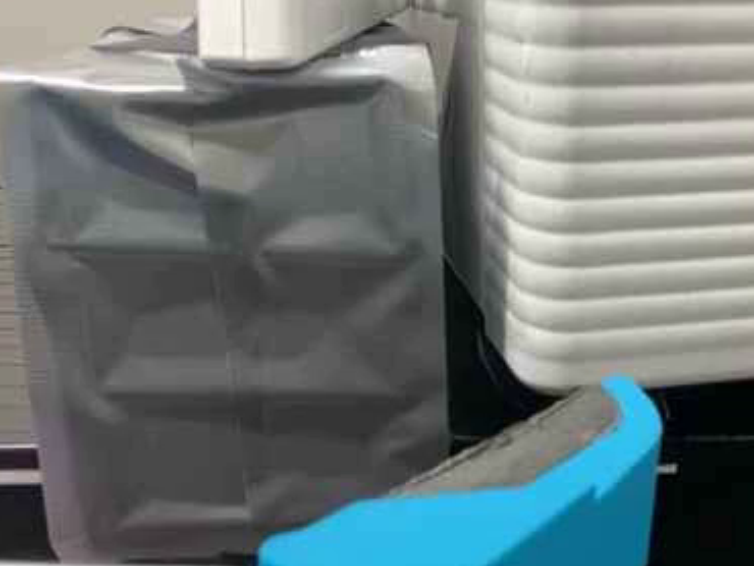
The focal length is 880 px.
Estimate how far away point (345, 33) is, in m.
0.20
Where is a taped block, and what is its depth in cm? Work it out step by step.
Location: (219, 288)
Edges: (17, 306), (442, 280)
Apparent size = √((442 - 17)² + (306 - 280)²) = 426 px
Real size ≈ 9.4 cm
Depth = focal length × real size / apparent size = 880 × 9.4 / 426 = 19.4 cm
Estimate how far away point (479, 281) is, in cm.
22.8
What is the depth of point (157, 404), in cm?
21.2
